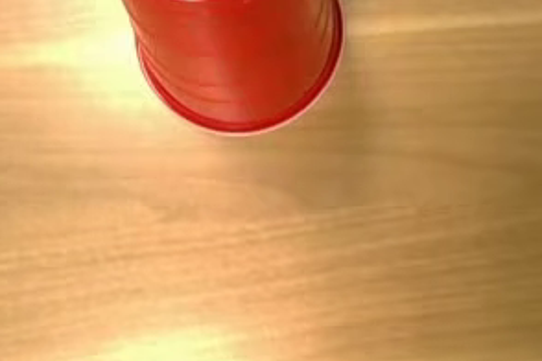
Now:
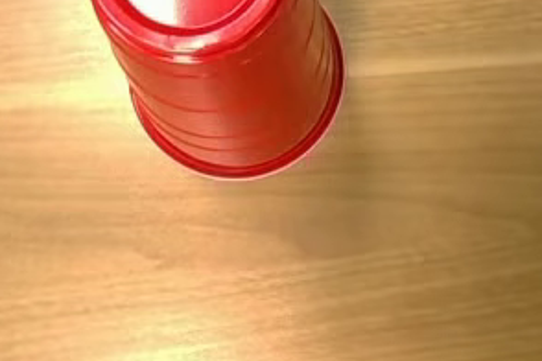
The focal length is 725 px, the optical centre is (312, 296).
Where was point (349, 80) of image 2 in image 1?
[348, 39]
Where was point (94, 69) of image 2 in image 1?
[103, 28]
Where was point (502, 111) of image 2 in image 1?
[495, 69]
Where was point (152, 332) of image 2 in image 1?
[156, 281]
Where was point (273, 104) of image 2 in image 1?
[274, 51]
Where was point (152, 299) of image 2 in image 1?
[157, 249]
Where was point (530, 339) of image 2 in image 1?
[522, 289]
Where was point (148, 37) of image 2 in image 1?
out of view
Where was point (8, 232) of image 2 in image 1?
[18, 186]
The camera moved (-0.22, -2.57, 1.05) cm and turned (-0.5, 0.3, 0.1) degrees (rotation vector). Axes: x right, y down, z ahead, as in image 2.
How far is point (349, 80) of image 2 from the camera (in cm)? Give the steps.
In image 1: (348, 39)
Lens distortion: small
With the camera's turn undone = (348, 39) rotated by (0.5, -0.3, -0.1) degrees = (344, 32)
Shift in y = 32 - 80 = -48 px
Pixels from centre = 32 - 296 = -264 px
Depth = (focal length * move down - pixels from centre * move ahead) / shift = (725 * (-2.57) - (-264) * 1.05) / (-48) = (-1863.25 - (-277.2)) / (-48) = -1586.05 / (-48) = 33.0 cm
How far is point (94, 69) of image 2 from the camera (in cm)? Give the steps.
In image 1: (103, 28)
Lens distortion: small
With the camera's turn undone = (103, 28) rotated by (0.5, -0.3, -0.1) degrees = (98, 21)
Shift in y = 21 - 69 = -48 px
Pixels from centre = 21 - 296 = -275 px
Depth = (focal length * move down - pixels from centre * move ahead) / shift = (725 * (-2.57) - (-275) * 1.05) / (-48) = (-1863.25 - (-288.75)) / (-48) = -1574.5 / (-48) = 32.8 cm
